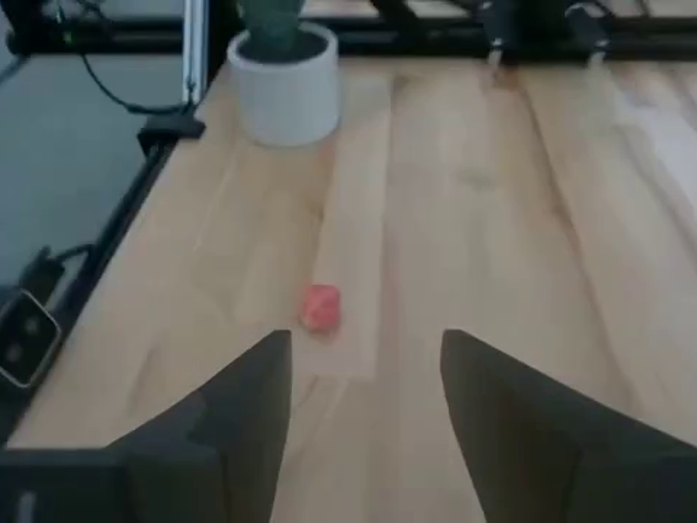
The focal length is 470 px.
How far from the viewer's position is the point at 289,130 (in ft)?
1.341

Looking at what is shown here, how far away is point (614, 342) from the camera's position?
284mm

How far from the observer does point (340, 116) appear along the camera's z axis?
1.498ft

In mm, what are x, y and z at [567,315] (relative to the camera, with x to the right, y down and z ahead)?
(136, 34, 297)

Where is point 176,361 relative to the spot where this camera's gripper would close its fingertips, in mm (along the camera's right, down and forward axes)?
(-110, 41, 169)

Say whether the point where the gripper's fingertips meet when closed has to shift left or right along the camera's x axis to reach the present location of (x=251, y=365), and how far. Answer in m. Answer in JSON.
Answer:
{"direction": "left", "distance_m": 0.023}

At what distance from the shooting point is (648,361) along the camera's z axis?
275mm

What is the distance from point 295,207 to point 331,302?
115 mm

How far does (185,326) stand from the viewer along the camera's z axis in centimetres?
29.5

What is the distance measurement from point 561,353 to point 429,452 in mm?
101

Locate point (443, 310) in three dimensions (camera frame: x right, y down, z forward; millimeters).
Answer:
(60, 31, 301)

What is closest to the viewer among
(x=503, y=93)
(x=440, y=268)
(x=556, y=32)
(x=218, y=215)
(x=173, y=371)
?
(x=173, y=371)

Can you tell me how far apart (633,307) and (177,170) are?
361 millimetres

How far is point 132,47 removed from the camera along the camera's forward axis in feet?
1.813

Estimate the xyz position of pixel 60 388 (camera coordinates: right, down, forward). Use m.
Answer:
(-0.169, 0.075, 0.267)

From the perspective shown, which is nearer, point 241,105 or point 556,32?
point 241,105

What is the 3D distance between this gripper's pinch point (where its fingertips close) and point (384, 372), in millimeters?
169

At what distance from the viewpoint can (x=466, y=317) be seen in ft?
0.975

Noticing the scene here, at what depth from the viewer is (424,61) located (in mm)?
528

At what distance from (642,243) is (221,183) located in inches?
12.70

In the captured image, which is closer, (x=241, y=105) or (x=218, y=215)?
(x=218, y=215)

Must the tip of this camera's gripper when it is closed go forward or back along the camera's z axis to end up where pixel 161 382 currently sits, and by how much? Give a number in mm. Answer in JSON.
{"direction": "forward", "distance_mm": 159}

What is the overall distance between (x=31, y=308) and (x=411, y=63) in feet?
1.454

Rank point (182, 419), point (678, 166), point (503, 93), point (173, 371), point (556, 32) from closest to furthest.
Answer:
1. point (182, 419)
2. point (173, 371)
3. point (678, 166)
4. point (503, 93)
5. point (556, 32)

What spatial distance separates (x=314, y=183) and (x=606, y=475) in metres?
0.350

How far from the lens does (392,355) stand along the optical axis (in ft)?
0.916
